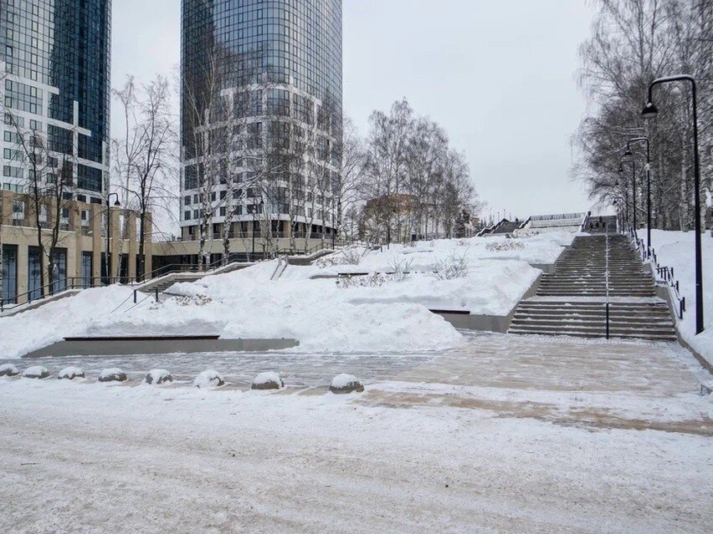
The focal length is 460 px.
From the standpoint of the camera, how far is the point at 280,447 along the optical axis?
4.71 m

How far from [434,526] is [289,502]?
1.10 metres

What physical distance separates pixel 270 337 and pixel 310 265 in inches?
581

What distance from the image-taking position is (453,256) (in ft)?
77.5

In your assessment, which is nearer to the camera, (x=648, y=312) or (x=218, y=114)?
(x=648, y=312)

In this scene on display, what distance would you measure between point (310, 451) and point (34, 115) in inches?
3046

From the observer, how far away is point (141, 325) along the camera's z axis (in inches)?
555

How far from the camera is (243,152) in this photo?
96.6ft

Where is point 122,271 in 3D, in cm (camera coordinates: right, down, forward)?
(-2661, 46, 5097)

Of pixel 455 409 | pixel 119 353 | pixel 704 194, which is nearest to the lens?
pixel 455 409

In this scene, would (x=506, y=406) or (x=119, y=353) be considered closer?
(x=506, y=406)

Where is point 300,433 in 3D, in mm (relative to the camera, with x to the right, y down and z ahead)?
(-644, 1883, 5146)

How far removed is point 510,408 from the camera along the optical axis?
609cm

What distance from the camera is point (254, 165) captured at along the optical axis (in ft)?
105

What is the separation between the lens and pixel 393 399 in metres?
6.57

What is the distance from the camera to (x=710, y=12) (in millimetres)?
15560

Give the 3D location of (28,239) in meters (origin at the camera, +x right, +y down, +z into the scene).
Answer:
(-24.68, -2.09, 33.43)

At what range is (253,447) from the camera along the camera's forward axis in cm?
471

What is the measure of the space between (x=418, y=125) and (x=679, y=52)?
81.1 feet

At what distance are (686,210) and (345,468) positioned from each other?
33471mm

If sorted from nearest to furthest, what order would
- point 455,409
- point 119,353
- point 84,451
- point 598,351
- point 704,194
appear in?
point 84,451 → point 455,409 → point 598,351 → point 119,353 → point 704,194

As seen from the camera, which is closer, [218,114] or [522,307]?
[522,307]

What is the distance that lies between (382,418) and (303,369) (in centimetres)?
379
